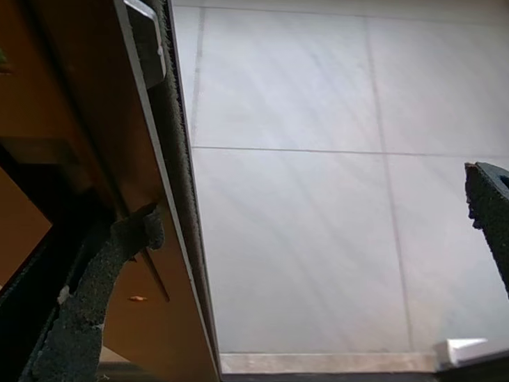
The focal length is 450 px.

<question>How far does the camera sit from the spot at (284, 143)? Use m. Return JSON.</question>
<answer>{"value_m": 1.36}</answer>
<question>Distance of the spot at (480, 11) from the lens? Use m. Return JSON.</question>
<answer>{"value_m": 1.61}</answer>
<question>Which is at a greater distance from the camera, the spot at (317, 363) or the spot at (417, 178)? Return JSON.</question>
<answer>{"value": "spot at (417, 178)"}</answer>
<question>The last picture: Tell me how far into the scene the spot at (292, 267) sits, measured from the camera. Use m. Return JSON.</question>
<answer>{"value_m": 1.22}</answer>
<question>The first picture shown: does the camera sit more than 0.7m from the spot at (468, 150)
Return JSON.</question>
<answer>{"value": true}</answer>
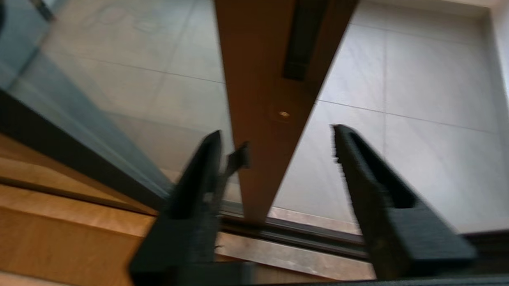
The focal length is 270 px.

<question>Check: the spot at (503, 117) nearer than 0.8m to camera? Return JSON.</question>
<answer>{"value": false}</answer>
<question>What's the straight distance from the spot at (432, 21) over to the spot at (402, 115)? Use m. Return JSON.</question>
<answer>{"value_m": 0.68}</answer>
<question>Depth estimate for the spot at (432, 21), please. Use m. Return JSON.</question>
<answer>{"value_m": 1.54}</answer>
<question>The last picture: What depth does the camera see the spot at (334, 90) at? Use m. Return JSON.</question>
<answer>{"value_m": 1.39}</answer>
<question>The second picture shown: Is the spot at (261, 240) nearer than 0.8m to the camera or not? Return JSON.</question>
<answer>{"value": false}</answer>
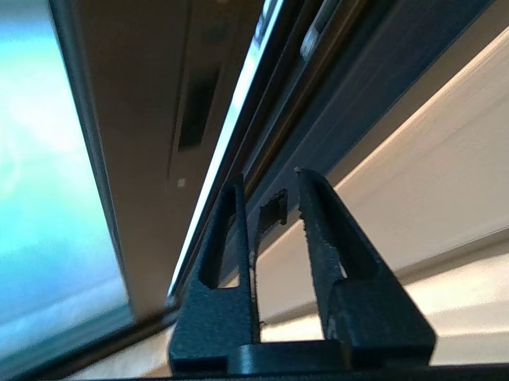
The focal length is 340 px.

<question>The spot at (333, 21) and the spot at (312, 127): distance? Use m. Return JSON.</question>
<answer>{"value_m": 0.09}</answer>
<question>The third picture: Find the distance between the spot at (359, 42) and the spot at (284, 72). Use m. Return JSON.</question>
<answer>{"value_m": 0.07}</answer>
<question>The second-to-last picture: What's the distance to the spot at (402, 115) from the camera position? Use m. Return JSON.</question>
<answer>{"value_m": 1.35}</answer>
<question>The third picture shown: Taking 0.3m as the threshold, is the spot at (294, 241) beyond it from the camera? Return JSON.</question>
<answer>{"value": true}</answer>
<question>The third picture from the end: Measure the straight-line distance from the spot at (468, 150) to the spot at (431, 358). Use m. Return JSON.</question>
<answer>{"value_m": 0.66}</answer>
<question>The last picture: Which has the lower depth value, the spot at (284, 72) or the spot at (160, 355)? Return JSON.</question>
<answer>{"value": "spot at (284, 72)"}</answer>
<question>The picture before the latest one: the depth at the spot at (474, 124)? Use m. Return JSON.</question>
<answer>{"value_m": 1.34}</answer>
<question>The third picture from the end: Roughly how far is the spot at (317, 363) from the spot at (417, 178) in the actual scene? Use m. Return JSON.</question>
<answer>{"value_m": 0.62}</answer>
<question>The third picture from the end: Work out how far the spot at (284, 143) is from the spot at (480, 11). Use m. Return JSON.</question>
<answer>{"value_m": 0.94}</answer>
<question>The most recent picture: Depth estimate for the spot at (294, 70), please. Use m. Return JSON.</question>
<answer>{"value_m": 0.26}</answer>
